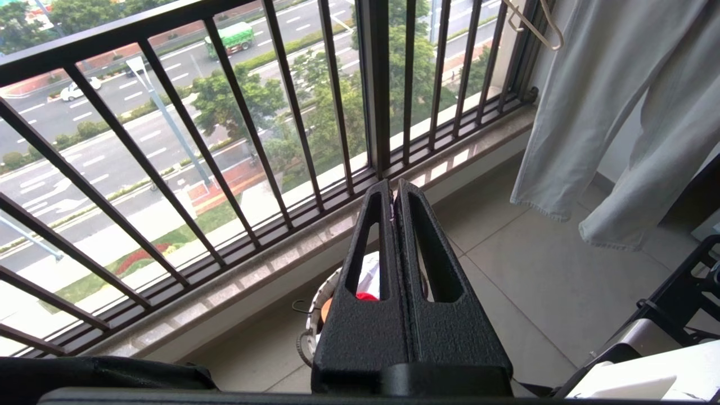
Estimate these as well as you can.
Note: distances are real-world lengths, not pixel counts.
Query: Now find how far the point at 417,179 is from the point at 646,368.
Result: 1115 millimetres
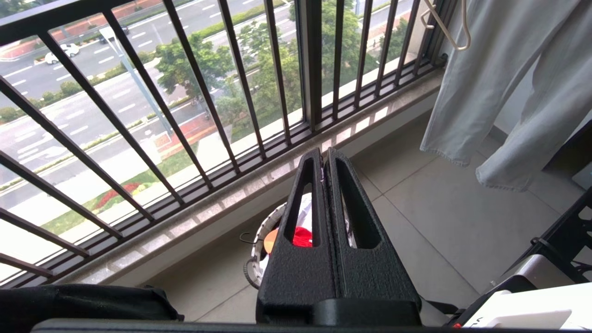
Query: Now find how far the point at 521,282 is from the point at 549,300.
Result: 154 millimetres
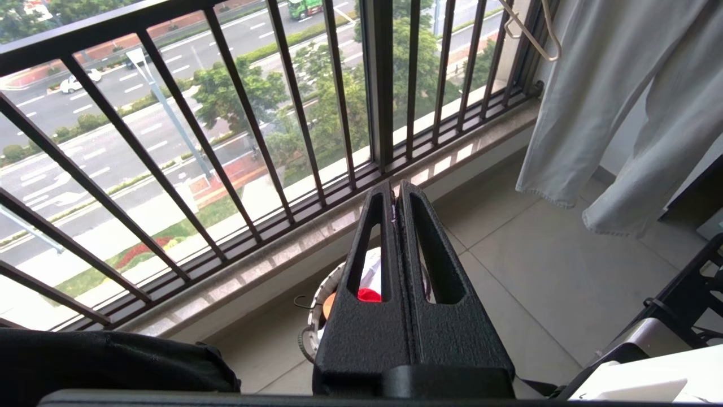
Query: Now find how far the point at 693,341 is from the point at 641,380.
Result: 226 millimetres
